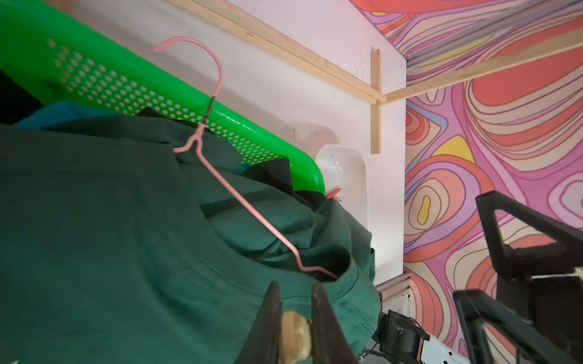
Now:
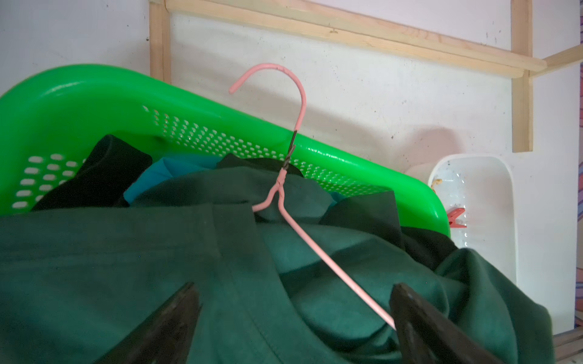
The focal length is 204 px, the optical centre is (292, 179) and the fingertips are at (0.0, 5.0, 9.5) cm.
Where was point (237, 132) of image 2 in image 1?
[159, 88]
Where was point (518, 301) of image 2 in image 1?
[356, 229]
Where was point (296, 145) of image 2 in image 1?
[214, 109]
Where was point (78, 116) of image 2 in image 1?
out of view
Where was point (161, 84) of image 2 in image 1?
[77, 23]
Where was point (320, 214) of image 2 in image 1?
[231, 167]
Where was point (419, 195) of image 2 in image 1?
[306, 165]
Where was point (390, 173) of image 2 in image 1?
[288, 146]
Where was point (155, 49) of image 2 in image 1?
out of view
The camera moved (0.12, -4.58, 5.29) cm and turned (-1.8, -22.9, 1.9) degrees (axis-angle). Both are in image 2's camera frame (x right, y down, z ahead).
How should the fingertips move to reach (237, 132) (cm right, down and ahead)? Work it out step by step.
Match in image 1: (159, 88)
Lens distortion: small, but non-square pixels can throw off triangulation
Depth ≈ 16.0 cm
Right of the camera ≈ -4.3 cm
Down from the camera ≈ -3.4 cm
Offset = (right, down, depth) - fingertips = (-4.3, -3.4, 16.0) - (0.0, 5.0, 9.5) = (-4.3, -8.4, 6.5) cm
Is that point where the fingertips would close? no
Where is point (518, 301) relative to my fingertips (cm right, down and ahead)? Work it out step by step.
Match in image 1: (356, 229)
Lens distortion: small
Corrected for the turn = (356, 229) rotated by (1.8, 22.9, -1.9) degrees = (466, 230)
Shift in y = 230 - 301 = -71 px
Pixels from centre = 230 - 179 = 51 px
Depth = (focal length · move down - pixels from centre · move ahead) / shift = (204 · (-4.58) - 51 · 5.29) / (-71) = (-934.32 - 269.79) / (-71) = -1204.11 / (-71) = 17.0 cm
Right of the camera ≈ 18.9 cm
Down from the camera ≈ 9.7 cm
Offset = (right, down, depth) - fingertips = (18.9, 9.7, 17.0) - (0.0, 5.0, 9.5) = (18.9, 4.7, 7.5) cm
Is that point where the fingertips would close? no
